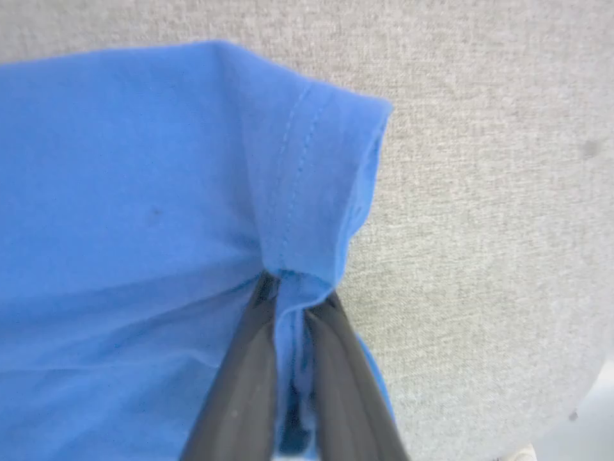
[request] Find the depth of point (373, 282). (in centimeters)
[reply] Approx. 13.0 centimeters
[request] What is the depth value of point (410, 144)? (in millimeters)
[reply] Approx. 127 millimeters
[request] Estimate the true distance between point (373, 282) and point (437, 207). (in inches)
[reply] Approx. 1.6 inches
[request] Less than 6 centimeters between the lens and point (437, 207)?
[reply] No
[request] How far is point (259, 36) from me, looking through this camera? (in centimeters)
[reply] Approx. 10.9 centimeters
